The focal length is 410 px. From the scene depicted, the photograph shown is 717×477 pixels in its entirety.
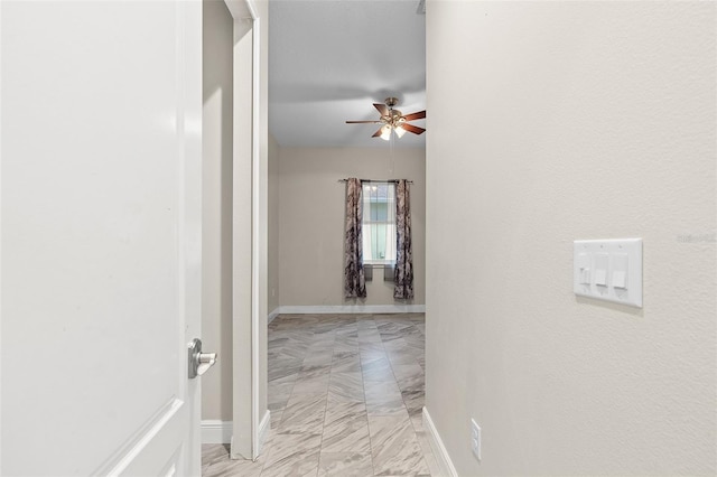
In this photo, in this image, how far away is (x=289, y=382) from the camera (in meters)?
3.34

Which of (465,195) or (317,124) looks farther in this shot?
(317,124)

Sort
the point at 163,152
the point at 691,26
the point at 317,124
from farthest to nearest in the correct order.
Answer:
the point at 317,124 → the point at 163,152 → the point at 691,26

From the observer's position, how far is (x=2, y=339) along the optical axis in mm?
438

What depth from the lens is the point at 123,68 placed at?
660 millimetres

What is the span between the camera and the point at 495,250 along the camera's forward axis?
4.27 feet

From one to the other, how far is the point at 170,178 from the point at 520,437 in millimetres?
1097

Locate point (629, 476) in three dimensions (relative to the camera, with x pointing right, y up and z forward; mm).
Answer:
(475, -418, 726)

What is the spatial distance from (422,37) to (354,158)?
12.2ft

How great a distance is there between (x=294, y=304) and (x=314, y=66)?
409 centimetres

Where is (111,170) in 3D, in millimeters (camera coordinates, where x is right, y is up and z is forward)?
(-377, 103, 631)

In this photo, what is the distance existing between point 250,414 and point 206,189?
120cm

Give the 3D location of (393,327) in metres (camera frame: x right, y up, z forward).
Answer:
(0.48, -1.22, 5.66)

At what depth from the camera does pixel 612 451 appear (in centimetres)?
77

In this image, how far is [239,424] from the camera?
211cm

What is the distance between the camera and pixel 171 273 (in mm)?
854

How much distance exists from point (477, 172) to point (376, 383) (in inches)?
92.1

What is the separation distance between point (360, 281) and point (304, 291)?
3.12ft

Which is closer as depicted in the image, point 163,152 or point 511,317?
point 163,152

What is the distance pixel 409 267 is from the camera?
6793 mm

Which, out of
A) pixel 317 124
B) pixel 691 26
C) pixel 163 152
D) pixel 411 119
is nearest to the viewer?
pixel 691 26

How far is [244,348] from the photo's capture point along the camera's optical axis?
2.10m

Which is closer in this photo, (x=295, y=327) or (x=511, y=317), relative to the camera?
(x=511, y=317)
